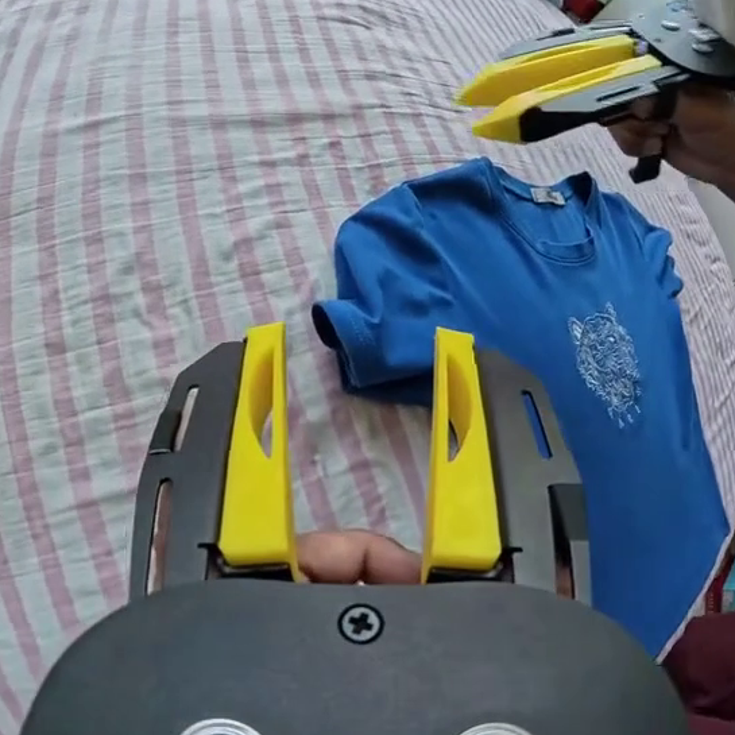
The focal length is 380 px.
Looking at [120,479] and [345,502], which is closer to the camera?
[120,479]

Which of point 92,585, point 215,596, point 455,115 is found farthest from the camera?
point 455,115

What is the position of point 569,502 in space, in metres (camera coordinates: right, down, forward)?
(0.044, 0.030, 0.074)

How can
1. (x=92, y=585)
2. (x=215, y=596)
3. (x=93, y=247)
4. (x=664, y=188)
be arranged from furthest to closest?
(x=664, y=188), (x=93, y=247), (x=92, y=585), (x=215, y=596)

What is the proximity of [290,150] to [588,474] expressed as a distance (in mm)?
441

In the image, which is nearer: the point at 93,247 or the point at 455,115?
the point at 93,247

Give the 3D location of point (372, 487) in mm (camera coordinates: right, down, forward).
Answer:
(5, 89, 275)

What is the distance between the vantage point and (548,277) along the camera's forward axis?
1.306ft

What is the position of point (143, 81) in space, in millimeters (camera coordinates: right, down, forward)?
(-208, -262, 250)

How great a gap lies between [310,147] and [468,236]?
17.8 centimetres

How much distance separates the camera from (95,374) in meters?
0.210

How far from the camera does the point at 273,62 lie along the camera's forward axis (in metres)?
0.318

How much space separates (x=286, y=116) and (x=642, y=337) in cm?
53.9

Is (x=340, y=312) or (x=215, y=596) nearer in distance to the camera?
(x=215, y=596)

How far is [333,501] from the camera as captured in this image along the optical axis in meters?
0.262

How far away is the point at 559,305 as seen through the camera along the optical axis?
1.297 feet

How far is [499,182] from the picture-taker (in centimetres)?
38.1

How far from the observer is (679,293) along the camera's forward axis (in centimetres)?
58.8

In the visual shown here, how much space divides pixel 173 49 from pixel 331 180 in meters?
0.228

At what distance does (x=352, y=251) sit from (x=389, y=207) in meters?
0.070

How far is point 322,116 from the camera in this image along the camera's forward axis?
1.086 ft

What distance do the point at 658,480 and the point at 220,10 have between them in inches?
32.21

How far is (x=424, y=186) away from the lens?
0.344 m
